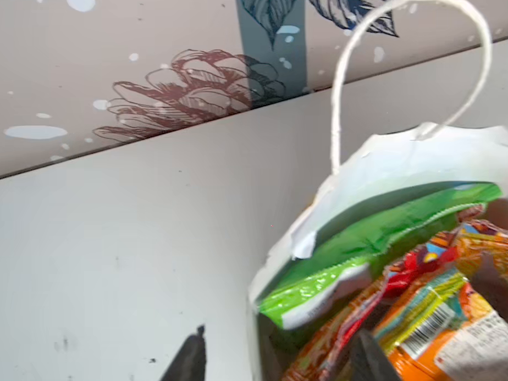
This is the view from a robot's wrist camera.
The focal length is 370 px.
> If you stood in front of the camera, facing it, which way, left or right, would you turn your head to look straight at the bright green packet @ (349, 259)?
Left
> If someone accidentally deleted half the image and the bright green packet @ (349, 259) vanished, which half went, left or right?
Right
